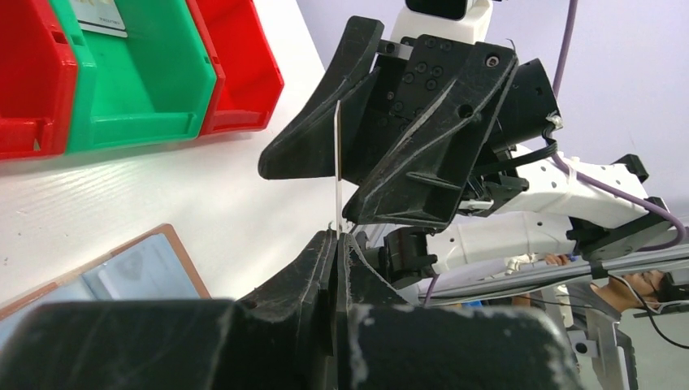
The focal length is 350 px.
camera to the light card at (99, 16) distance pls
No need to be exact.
around 31 cm
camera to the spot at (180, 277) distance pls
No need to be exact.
around 32 cm
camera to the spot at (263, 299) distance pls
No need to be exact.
around 8 cm
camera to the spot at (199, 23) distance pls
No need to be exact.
around 31 cm
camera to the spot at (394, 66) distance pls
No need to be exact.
around 22 cm
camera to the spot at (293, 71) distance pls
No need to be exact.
around 64 cm
